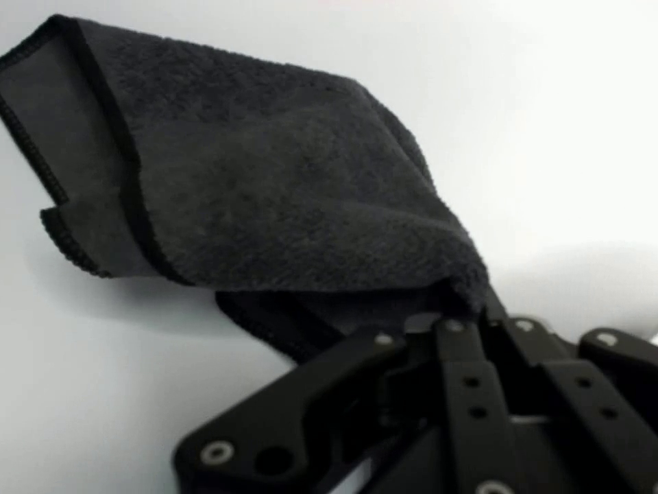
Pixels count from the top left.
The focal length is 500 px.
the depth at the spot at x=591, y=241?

20.5 cm

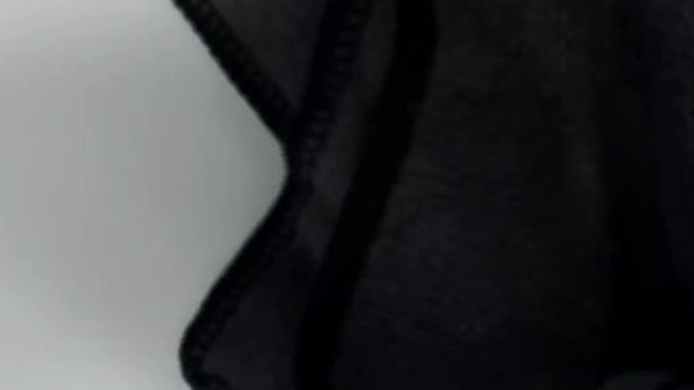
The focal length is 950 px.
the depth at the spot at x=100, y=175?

18.8 cm

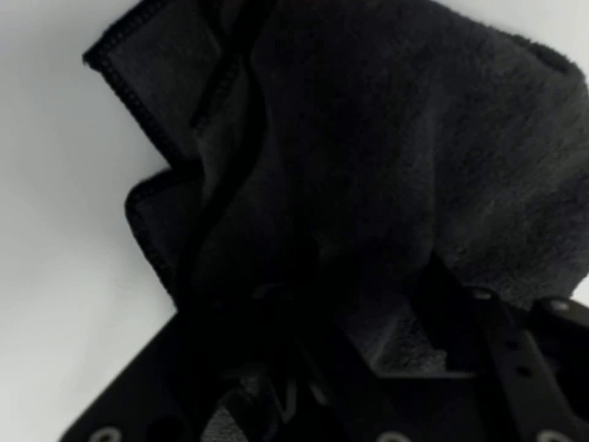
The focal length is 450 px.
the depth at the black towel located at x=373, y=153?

13.8 cm

